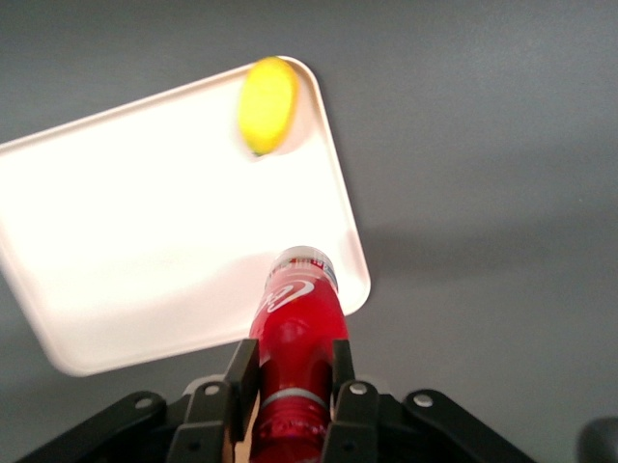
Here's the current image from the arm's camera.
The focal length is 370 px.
* **true distance the point at (x=364, y=172) to the tray at (x=145, y=241):** 0.230 m
* **true distance the point at (x=3, y=273) to the point at (x=249, y=154):** 0.293 m
* **true distance the point at (x=69, y=257) to the point at (x=323, y=413):** 0.365 m
* **true distance the point at (x=416, y=400) to the point at (x=110, y=217):** 0.360 m
* **more distant: the tray at (x=145, y=241) or the point at (x=416, y=400):** the tray at (x=145, y=241)
* **viewer distance to the point at (x=323, y=413):** 0.125 m
